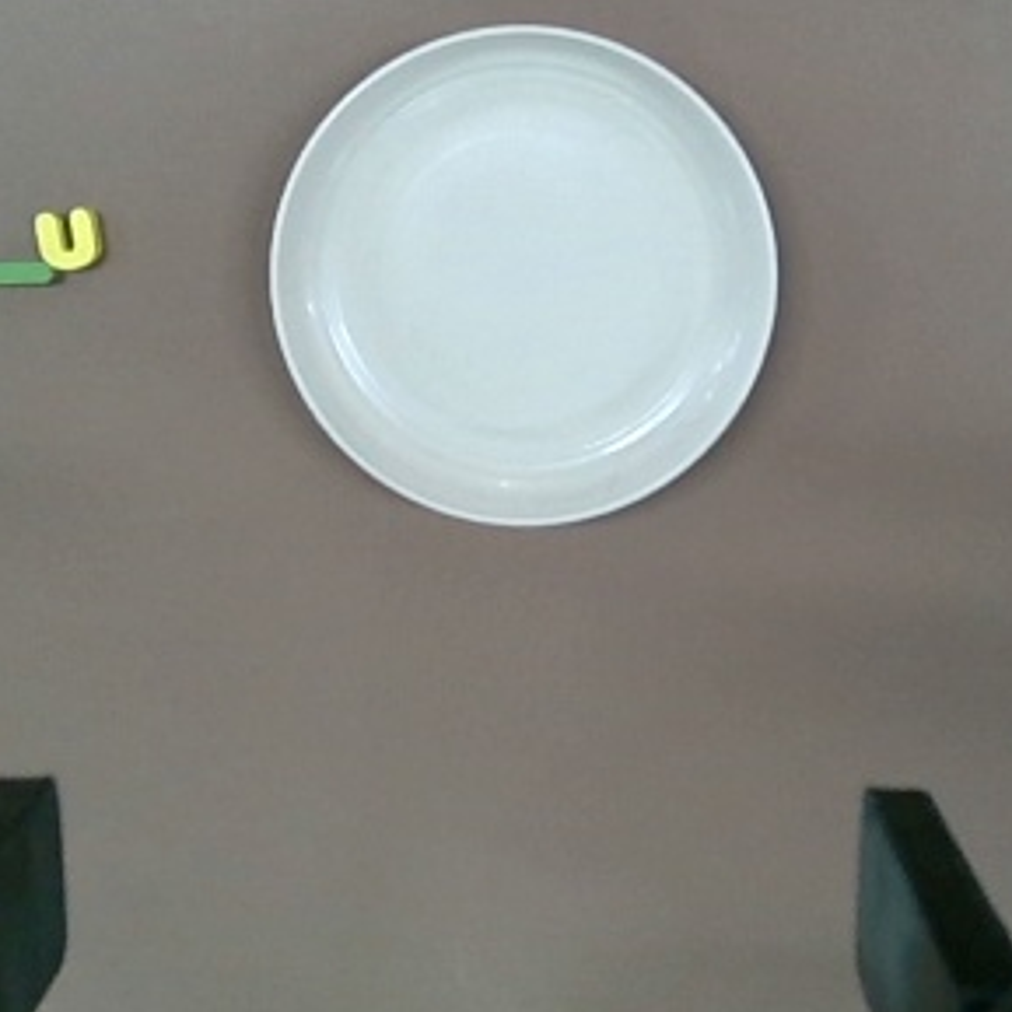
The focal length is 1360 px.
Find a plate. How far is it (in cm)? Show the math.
Position in the image: (527, 250)
Edges: (271, 274), (775, 274)
Apparent span = 775 - 271 = 504 px
Real span ≈ 19.9 cm
Depth = focal length · real span / apparent span = 1360 · 19.9 / 504 = 53.7 cm
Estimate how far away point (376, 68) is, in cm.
54.4
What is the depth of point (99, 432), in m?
0.573
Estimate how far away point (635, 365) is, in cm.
56.0
